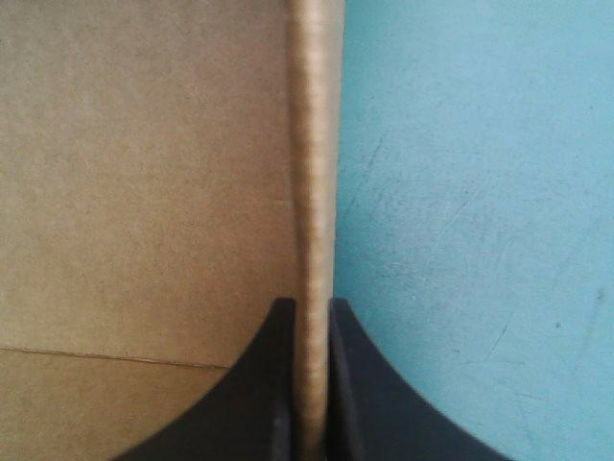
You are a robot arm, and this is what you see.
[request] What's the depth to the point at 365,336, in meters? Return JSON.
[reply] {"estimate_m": 0.096}
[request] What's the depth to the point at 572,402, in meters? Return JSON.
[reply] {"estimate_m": 0.331}
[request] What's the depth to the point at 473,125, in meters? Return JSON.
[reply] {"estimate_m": 0.378}
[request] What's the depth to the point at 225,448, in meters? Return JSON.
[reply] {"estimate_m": 0.061}
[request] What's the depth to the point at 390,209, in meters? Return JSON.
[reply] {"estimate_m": 0.375}
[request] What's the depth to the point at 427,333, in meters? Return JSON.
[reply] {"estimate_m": 0.354}
